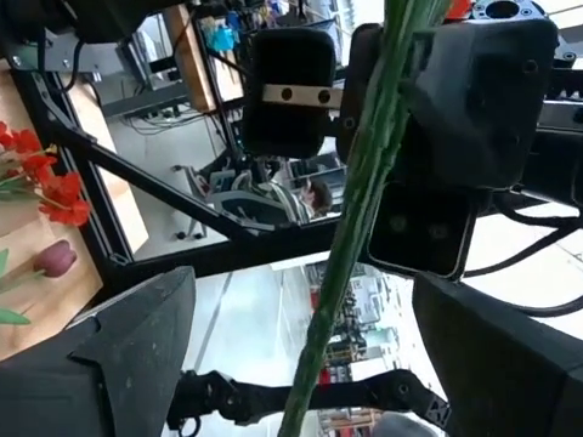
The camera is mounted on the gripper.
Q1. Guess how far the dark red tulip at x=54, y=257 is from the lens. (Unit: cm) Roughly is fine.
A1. 45

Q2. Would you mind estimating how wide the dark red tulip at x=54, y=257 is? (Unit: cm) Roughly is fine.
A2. 4

